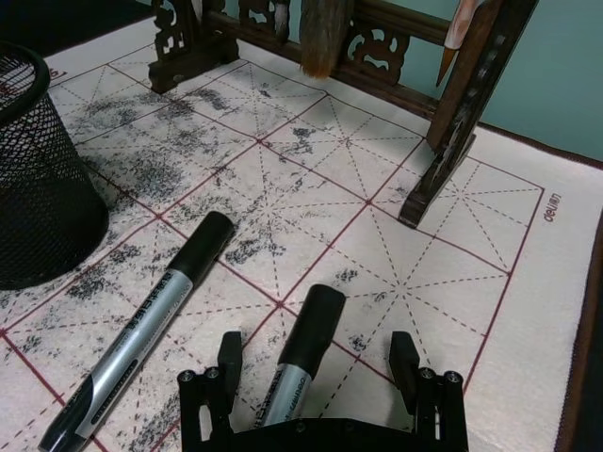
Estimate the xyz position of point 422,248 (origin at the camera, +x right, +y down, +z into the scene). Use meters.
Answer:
(0.079, 0.014, 0.237)

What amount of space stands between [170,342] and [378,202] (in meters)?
0.161

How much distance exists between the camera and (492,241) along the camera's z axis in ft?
0.800

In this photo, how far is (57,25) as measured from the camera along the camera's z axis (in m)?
0.415

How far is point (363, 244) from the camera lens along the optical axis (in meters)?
0.236

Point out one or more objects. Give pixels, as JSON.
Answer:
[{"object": "black-capped grey water-based marker", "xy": [318, 317]}]

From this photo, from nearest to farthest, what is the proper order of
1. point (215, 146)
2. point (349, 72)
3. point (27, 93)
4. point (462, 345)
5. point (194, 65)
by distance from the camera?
point (27, 93)
point (462, 345)
point (349, 72)
point (215, 146)
point (194, 65)

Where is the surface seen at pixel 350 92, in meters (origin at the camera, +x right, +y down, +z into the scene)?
(0.050, -0.129, 0.358)

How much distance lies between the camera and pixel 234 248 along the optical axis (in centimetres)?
22.9

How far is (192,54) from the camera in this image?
34.4 centimetres

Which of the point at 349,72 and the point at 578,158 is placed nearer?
the point at 349,72

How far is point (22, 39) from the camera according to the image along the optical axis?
1.278ft

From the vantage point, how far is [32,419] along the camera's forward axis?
6.39 inches

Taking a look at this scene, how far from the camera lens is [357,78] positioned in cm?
26.0

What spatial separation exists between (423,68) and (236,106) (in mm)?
172

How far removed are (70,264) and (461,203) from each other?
0.256m

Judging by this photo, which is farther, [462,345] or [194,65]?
[194,65]

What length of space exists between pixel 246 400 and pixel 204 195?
0.138m
